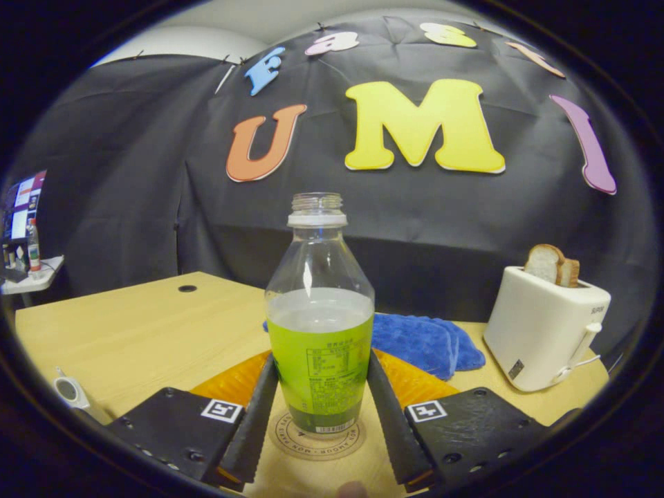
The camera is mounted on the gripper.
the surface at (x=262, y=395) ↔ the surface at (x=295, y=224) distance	9.5 cm
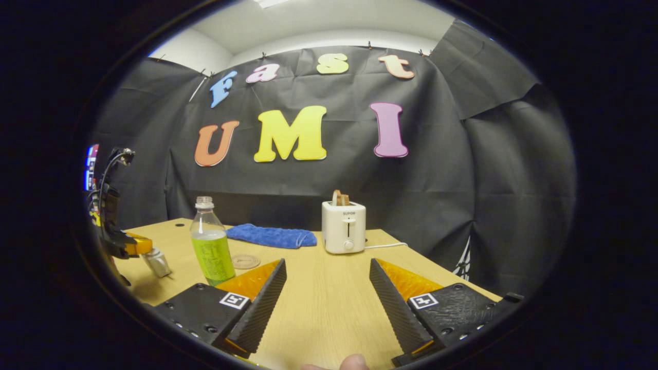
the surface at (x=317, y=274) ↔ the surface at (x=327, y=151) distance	54.7 cm
